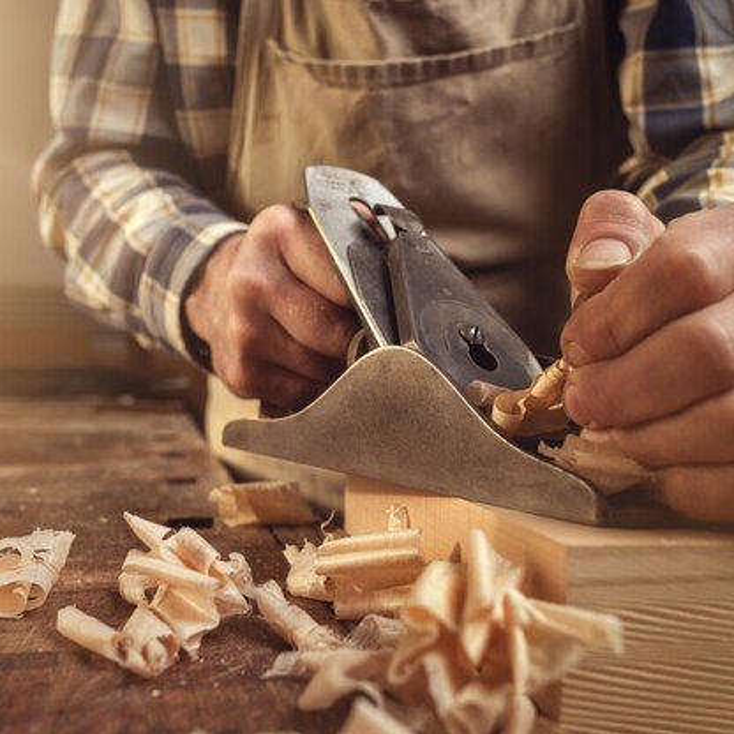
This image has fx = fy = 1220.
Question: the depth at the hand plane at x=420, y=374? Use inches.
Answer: Roughly 20.8 in

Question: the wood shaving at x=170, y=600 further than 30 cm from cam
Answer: Yes

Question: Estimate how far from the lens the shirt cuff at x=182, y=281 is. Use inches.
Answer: Roughly 28.6 in

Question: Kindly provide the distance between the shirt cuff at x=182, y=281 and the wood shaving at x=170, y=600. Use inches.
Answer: Roughly 11.3 in

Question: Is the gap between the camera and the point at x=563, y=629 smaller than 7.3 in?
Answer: No

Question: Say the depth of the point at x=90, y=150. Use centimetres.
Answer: Roughly 86.6 cm

